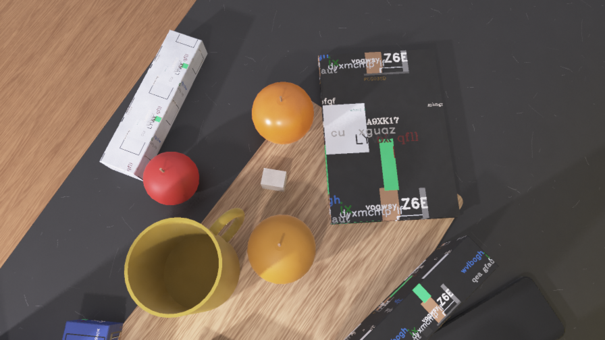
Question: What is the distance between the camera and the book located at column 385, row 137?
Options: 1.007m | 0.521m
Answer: 0.521m

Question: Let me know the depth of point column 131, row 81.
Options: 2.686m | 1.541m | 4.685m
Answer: 1.541m

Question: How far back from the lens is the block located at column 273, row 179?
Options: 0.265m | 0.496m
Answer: 0.496m

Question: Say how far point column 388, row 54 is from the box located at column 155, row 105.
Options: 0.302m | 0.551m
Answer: 0.302m

